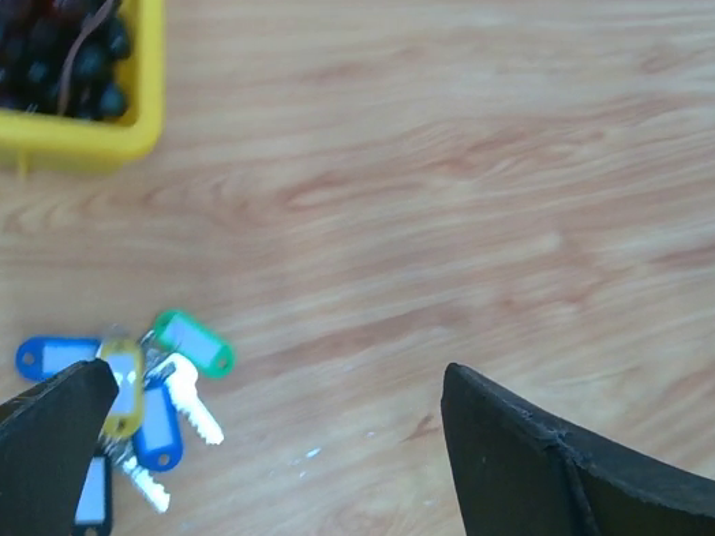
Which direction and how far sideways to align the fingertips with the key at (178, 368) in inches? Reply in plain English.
Close to 2.0 in left.

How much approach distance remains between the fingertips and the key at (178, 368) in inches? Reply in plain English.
That'd be 3.5 in.

